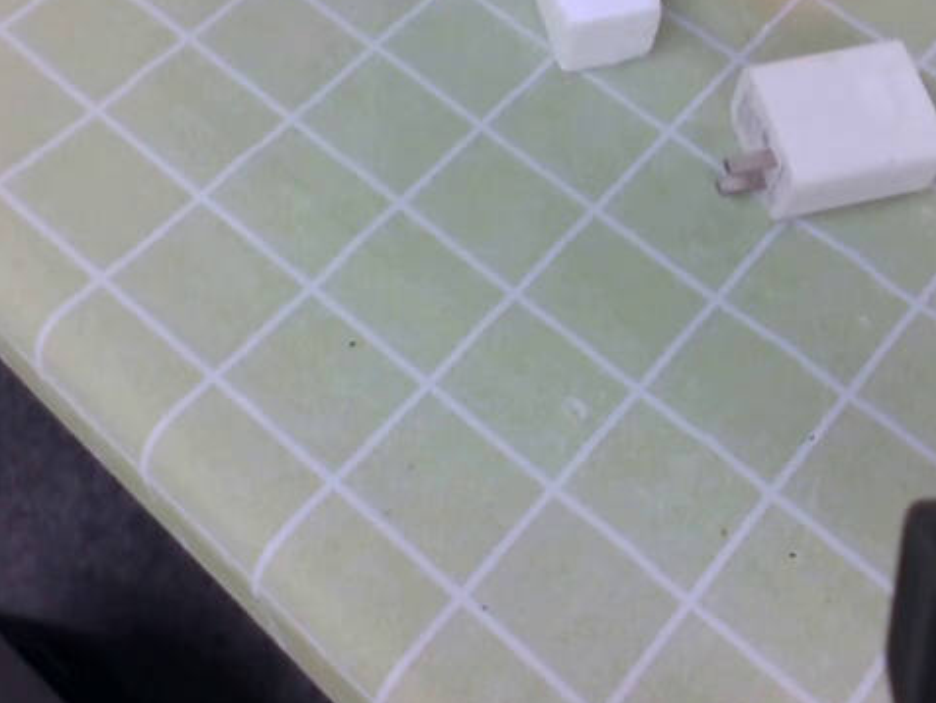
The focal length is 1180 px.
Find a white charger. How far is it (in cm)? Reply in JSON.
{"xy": [838, 128], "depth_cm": 37.0}
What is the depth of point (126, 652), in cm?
101.5
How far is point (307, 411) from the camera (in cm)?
35.2
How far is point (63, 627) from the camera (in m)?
1.023
